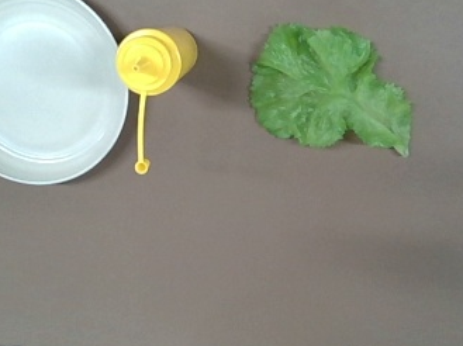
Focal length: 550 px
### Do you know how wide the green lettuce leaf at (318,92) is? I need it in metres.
0.142

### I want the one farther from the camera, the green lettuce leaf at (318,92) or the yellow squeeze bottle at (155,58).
green lettuce leaf

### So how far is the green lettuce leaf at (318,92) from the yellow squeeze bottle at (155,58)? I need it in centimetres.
19.1

